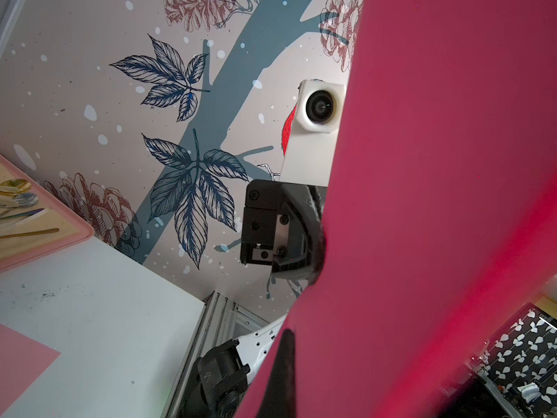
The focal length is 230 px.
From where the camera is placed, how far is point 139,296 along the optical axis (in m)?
0.58

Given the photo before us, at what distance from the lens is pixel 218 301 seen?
74.1 cm

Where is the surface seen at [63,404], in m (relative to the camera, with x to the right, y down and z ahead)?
(-0.312, 0.268, 0.369)

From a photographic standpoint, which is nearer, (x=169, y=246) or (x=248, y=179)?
(x=248, y=179)

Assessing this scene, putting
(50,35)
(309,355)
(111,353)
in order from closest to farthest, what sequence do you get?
(309,355) → (111,353) → (50,35)

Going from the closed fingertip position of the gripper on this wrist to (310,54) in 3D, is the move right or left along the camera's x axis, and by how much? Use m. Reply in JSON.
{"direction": "right", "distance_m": 0.074}

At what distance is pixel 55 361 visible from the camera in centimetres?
40.1

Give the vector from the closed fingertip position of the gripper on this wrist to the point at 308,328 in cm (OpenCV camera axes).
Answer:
(0.2, -1.6, -2.7)

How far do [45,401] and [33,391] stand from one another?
0.071ft

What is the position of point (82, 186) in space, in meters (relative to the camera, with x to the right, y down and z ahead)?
(-0.517, -0.056, 0.659)

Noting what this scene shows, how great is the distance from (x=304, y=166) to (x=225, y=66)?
0.53 m

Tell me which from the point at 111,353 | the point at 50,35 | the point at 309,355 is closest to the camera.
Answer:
the point at 309,355

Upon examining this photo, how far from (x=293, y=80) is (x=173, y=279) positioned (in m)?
0.64

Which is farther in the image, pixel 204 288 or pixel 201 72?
pixel 204 288

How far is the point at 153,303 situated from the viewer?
591 mm

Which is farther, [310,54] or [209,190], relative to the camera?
[209,190]

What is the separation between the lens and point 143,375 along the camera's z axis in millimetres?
462

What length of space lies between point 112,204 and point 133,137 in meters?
0.19

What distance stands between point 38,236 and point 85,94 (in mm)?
323

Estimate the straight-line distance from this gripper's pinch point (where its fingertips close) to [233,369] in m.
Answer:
0.39

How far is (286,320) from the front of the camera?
117mm

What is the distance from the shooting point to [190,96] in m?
0.60

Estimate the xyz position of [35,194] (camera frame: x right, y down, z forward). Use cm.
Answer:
(-57.0, -3.1, 59.2)

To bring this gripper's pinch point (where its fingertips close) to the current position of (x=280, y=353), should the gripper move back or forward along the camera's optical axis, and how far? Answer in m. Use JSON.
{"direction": "back", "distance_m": 0.018}

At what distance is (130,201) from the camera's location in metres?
0.67

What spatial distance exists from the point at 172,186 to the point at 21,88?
1.265 ft

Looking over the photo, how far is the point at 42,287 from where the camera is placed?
0.47 m
